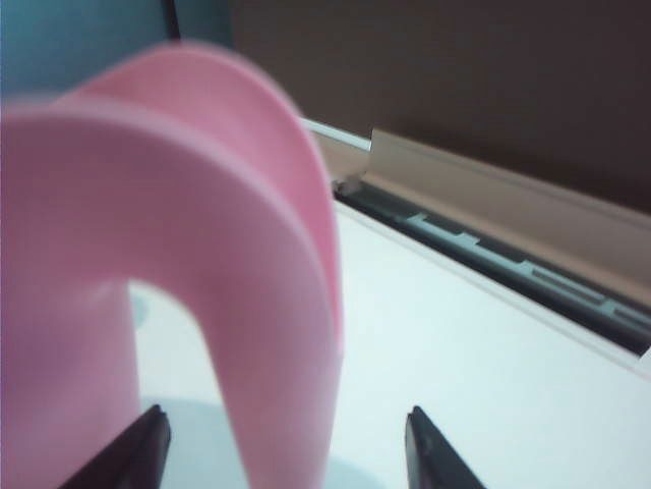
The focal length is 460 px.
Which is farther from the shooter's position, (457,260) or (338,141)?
(338,141)

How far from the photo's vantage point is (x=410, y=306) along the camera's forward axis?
36.8 centimetres

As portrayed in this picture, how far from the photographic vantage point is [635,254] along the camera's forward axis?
14.91 inches

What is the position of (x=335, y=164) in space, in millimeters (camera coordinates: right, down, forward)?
(5, -110, 648)

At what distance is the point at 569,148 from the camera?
44.6 centimetres

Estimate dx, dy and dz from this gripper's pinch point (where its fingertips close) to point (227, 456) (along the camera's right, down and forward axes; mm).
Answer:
(-49, 81, 162)

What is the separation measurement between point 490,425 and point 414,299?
12.5cm

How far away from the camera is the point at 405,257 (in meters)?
0.431

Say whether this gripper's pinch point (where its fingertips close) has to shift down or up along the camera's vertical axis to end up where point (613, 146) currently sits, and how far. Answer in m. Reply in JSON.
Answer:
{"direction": "up", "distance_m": 0.123}

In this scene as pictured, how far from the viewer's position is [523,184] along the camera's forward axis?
1.450ft

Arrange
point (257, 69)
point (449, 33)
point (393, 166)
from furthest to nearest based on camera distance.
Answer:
1. point (257, 69)
2. point (393, 166)
3. point (449, 33)

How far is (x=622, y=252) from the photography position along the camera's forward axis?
386mm

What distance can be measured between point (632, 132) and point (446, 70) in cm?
20.8

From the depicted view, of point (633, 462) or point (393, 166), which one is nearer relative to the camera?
point (633, 462)

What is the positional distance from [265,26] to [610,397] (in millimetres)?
735

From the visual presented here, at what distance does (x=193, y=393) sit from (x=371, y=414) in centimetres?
11.4

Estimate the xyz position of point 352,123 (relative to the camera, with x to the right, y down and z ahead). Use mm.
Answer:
(31, -177, 689)

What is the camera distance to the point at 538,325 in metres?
0.343

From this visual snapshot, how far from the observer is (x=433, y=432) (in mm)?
88

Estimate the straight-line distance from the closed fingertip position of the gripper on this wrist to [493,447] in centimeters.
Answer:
20.4

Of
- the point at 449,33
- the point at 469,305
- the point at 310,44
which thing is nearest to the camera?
the point at 469,305

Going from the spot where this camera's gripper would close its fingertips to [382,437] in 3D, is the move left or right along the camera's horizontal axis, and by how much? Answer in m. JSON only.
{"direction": "right", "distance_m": 0.038}

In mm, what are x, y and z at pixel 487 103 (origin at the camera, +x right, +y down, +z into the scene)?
(168, -150, 498)

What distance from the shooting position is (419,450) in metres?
0.088

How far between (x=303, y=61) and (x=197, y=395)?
0.582m

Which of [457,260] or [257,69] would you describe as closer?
[457,260]

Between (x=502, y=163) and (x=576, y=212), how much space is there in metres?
0.119
